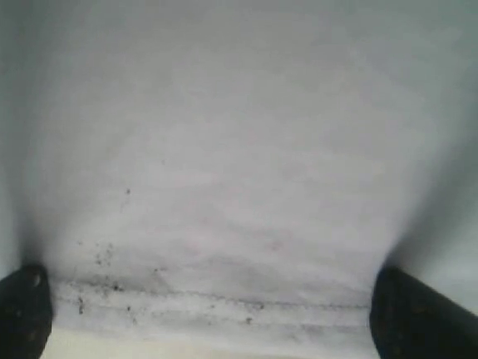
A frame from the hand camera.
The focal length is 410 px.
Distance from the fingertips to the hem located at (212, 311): 0.6 cm.
